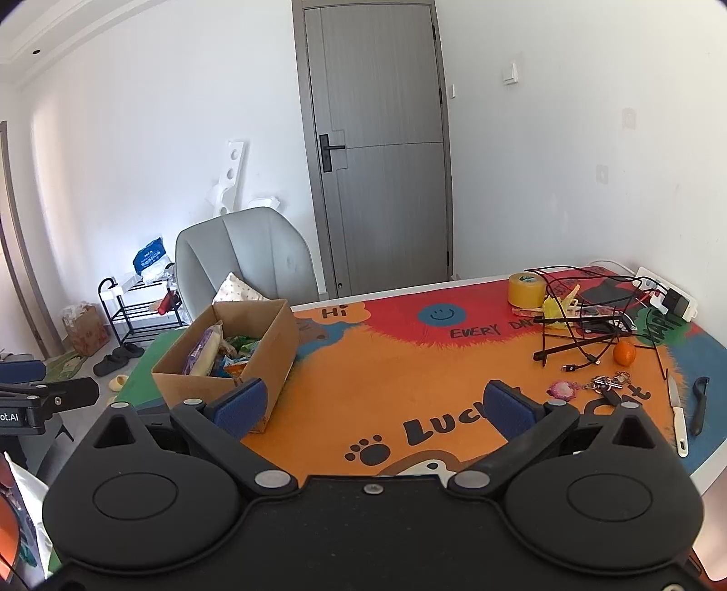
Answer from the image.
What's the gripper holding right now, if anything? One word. Nothing
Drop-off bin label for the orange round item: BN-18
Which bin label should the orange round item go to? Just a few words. Bin BN-18
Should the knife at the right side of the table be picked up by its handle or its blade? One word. Handle
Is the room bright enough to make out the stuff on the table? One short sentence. Yes, the room is brightly lit and the tabletop items are easy to see.
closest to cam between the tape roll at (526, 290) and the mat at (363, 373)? the mat
